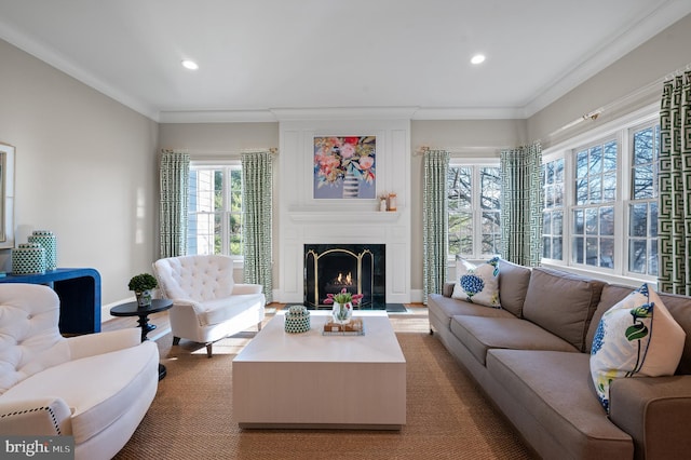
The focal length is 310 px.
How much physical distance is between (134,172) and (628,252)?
20.1 feet

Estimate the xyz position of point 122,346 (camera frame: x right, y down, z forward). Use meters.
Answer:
(-1.41, 0.74, 1.95)

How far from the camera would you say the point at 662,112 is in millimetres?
2461

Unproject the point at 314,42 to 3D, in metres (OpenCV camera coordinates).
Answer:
(-0.30, -1.82, 2.99)

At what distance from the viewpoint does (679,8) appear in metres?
2.44

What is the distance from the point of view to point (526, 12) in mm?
2590

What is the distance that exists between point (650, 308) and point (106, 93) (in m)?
5.50

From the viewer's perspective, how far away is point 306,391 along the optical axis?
5.90 feet

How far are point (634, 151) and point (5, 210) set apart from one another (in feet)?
19.7

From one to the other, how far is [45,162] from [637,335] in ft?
16.1

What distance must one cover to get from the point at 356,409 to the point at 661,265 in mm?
2648

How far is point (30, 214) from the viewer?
3072 millimetres

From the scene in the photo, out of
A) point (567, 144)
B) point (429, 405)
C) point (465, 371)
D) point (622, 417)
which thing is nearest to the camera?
point (622, 417)

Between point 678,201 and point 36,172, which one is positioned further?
point 36,172

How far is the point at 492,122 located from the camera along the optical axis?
4754mm

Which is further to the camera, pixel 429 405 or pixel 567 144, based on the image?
pixel 567 144

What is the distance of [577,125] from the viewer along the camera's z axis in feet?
11.9

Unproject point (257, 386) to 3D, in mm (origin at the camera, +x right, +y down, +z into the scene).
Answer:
(-513, 910, 1792)

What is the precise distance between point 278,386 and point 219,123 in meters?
4.34

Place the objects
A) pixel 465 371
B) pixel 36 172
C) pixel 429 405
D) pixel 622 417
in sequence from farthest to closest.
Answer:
pixel 36 172, pixel 465 371, pixel 429 405, pixel 622 417

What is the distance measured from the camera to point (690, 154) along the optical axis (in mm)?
2260

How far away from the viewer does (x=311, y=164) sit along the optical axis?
185 inches

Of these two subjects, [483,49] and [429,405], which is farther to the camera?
[483,49]
